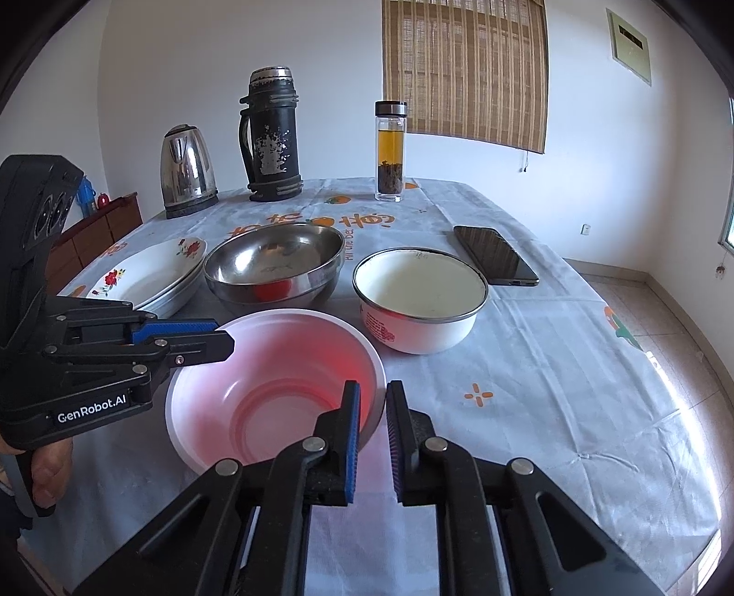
farthest of the pink bowl at x=275, y=390 and the point at x=180, y=110: point at x=180, y=110
depth to the black flask at x=271, y=137 (centimetres): 52.7
the steel kettle at x=187, y=172 camera distance (centimetres): 56.7
the dark phone at x=496, y=256 camera distance (centimetres): 34.4
distance camera to the point at x=222, y=466 (centimetres): 6.1
